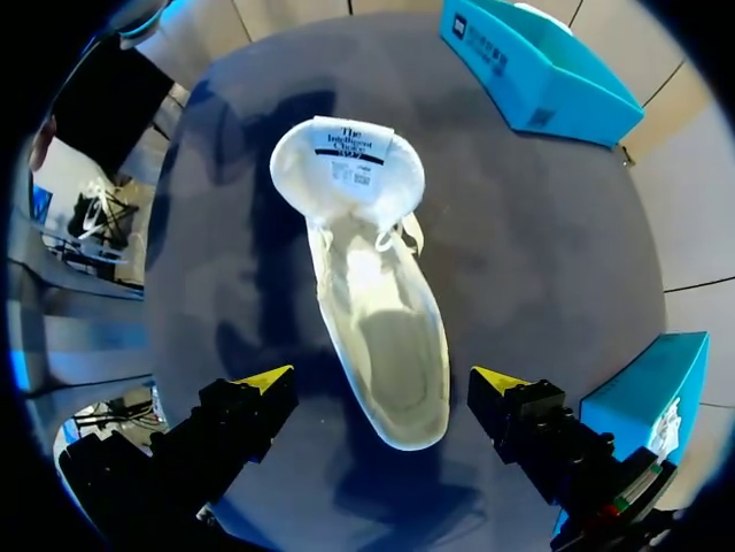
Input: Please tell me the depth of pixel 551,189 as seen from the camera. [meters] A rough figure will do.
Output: 0.27
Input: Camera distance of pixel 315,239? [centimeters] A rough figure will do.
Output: 16
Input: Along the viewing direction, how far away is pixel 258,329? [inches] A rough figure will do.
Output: 10
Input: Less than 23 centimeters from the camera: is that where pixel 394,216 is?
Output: yes
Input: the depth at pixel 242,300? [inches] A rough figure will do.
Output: 10
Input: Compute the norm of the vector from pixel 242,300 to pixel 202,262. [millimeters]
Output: 93
